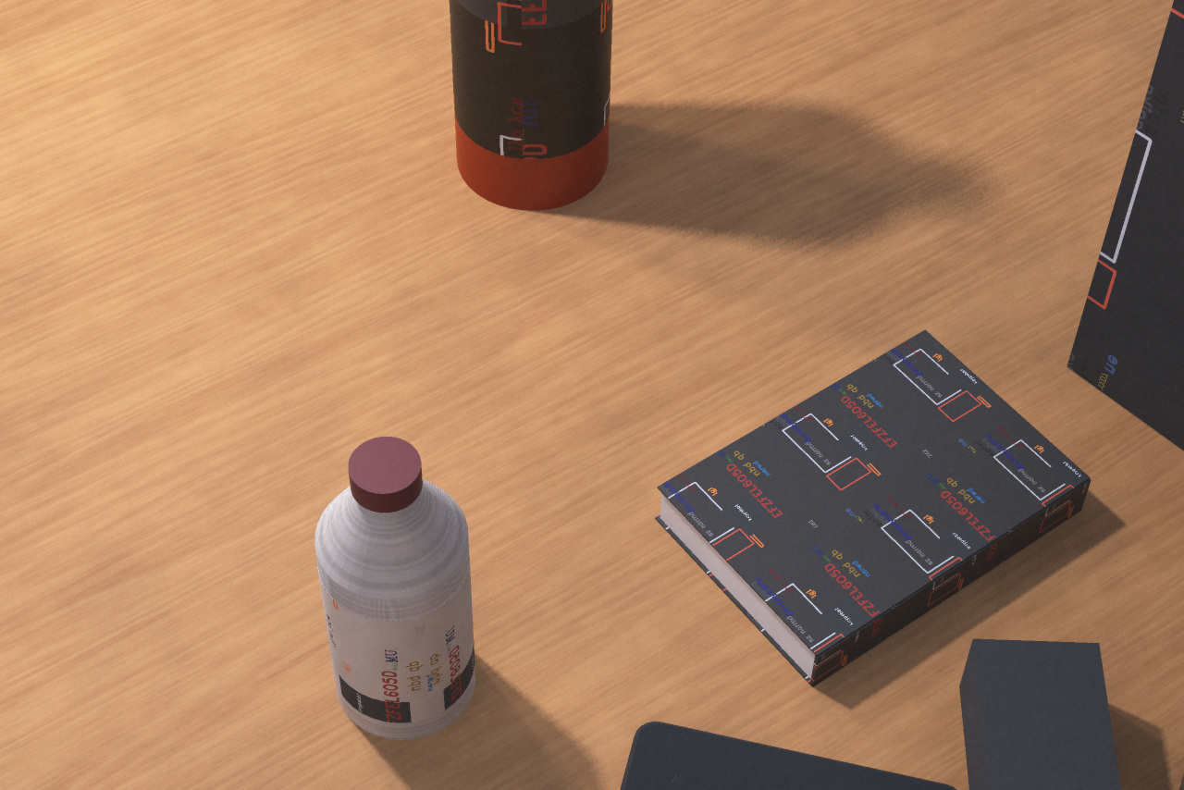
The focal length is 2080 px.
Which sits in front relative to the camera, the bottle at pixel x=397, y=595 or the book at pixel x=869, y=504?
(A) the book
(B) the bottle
B
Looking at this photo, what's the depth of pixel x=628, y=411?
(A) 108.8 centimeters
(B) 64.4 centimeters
A
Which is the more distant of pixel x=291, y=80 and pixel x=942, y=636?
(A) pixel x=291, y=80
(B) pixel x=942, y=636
A
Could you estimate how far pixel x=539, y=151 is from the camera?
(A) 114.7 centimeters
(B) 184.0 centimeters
A
